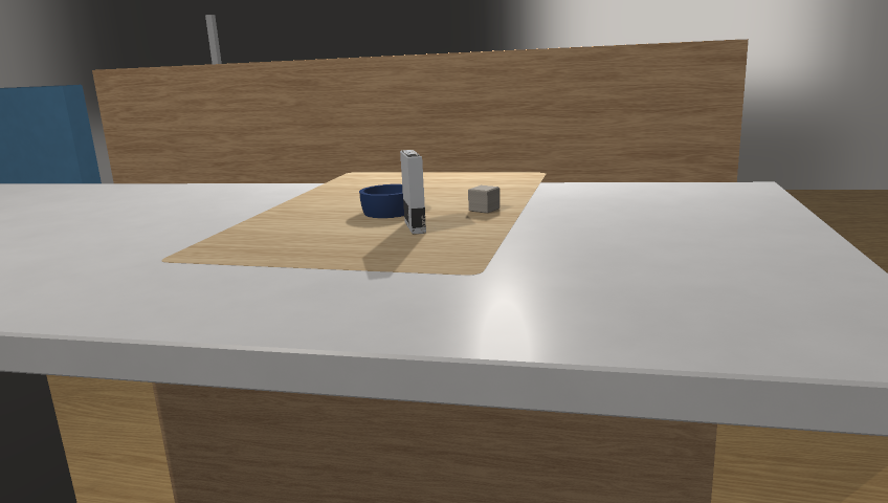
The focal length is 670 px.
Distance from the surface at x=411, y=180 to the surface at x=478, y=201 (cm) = 10.8
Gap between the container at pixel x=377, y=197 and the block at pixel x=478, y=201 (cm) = 5.7
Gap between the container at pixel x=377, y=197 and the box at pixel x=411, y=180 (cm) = 2.4
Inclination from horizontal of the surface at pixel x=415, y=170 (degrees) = 90
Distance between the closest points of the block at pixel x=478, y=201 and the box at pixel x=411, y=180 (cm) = 6.4
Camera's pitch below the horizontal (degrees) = 17
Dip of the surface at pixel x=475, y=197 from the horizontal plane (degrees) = 90
